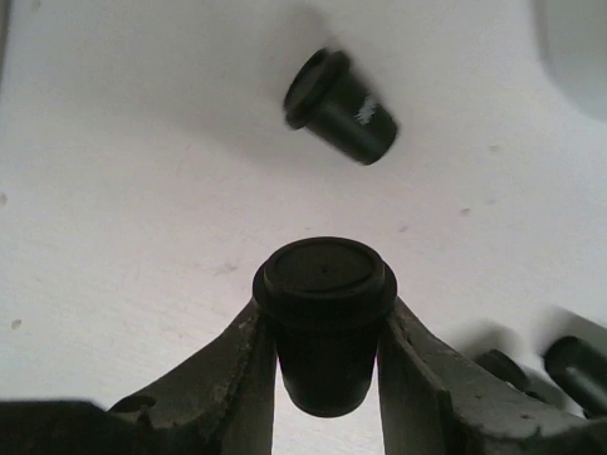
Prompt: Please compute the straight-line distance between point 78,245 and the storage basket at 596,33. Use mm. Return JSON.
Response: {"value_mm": 223}

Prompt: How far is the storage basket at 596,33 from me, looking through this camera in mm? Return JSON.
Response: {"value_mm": 183}

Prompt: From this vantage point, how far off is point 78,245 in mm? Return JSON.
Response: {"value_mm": 210}

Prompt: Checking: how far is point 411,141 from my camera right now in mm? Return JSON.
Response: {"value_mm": 226}

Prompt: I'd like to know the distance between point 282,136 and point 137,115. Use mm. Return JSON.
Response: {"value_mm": 61}

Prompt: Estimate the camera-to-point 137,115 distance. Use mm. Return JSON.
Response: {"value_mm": 204}

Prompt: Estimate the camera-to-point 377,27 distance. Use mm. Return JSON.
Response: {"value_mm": 213}

